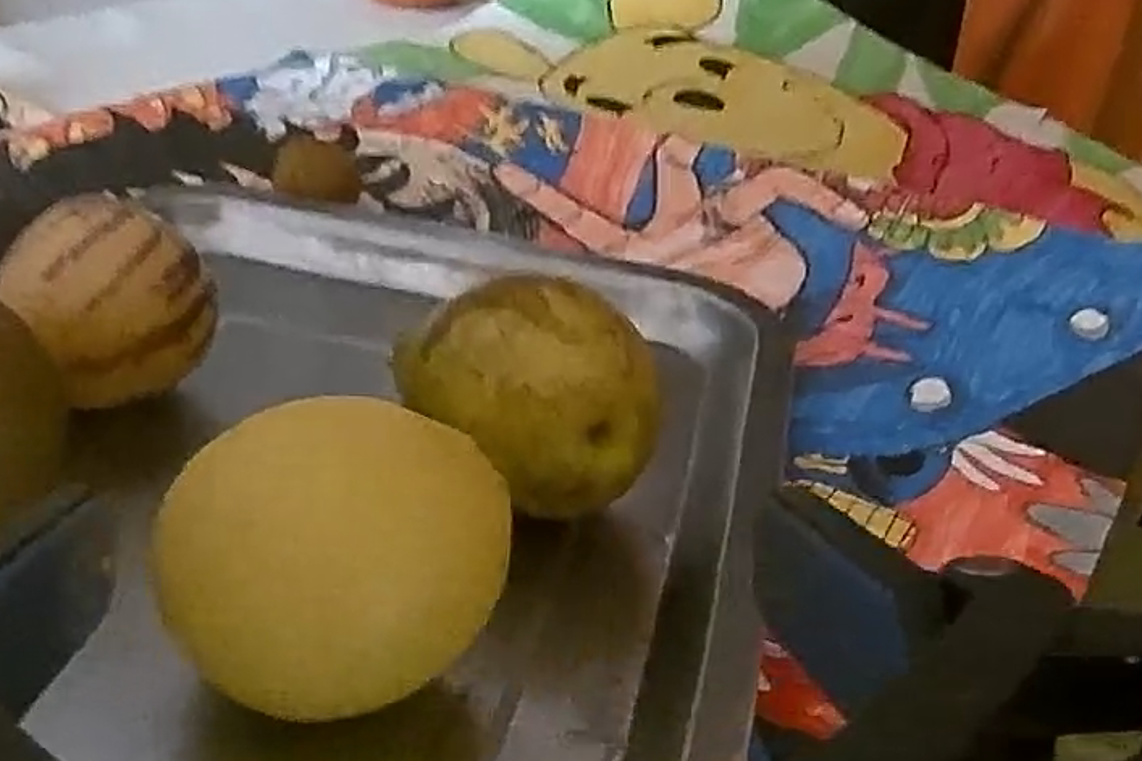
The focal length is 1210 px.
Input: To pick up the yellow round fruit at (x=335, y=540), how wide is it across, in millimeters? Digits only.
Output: 60
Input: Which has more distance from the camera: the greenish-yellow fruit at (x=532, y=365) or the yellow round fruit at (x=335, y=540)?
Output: greenish-yellow fruit
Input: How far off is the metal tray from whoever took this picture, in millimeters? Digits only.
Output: 212
